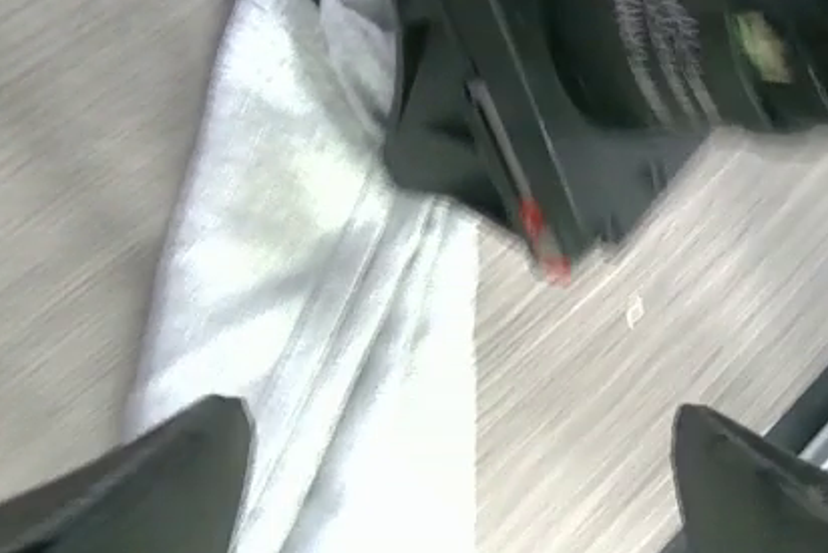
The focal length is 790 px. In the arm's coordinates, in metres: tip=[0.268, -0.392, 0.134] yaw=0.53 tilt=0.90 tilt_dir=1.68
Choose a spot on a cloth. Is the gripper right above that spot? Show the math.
Cloth: at (316, 288)
Where the gripper would land: (295, 348)
Error right in the image ≈ 0.008 m
Error up in the image ≈ 0.020 m
Image right, in the arm's axes = (cos(yaw), sin(yaw)) = (cos(0.53), sin(0.53)) = (0.863, 0.506)
Image up, in the arm's axes = (-sin(yaw), cos(yaw)) = (-0.506, 0.863)
Move = error right × image right + error up × image up = 0.008 × (0.863, 0.506) + 0.020 × (-0.506, 0.863) = (-0.003, 0.021) m
Target = tip + move = (0.268, -0.392) + (-0.003, 0.021) = (0.265, -0.371) m
Distance to move = √((-0.003)² + 0.021²) = 0.021 m
Lined up (within 0.02 m)? 0.021 ≥ 0.02, so no
